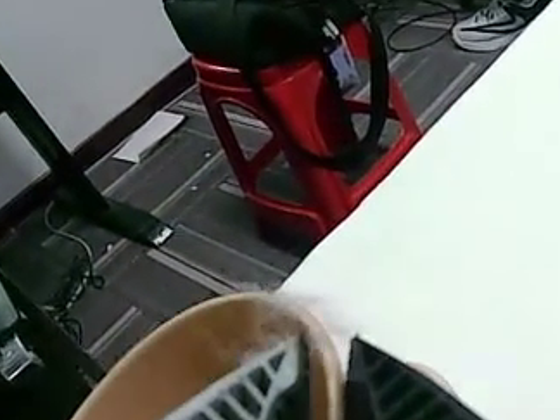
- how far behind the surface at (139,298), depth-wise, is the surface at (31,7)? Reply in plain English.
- Measured from the camera, the surface at (31,7) sits behind the surface at (139,298) by 0.30 m.
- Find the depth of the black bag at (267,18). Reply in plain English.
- Looking through the camera, the black bag at (267,18) is about 1.33 m away.
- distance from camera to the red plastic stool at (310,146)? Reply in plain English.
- From the lens, the red plastic stool at (310,146) is about 1.45 m away.
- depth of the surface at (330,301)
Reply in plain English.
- The surface at (330,301) sits 0.44 m from the camera.
